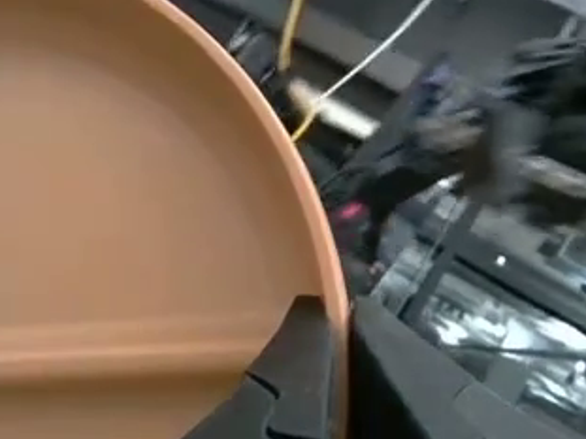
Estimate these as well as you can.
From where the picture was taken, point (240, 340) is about 11.9 cm away.
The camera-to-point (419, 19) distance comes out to 340.6 cm.
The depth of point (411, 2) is 344.1 cm.
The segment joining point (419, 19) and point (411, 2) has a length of 11.8 cm.
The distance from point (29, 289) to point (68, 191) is 2.3 cm.
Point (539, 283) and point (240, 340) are 349.5 cm apart.
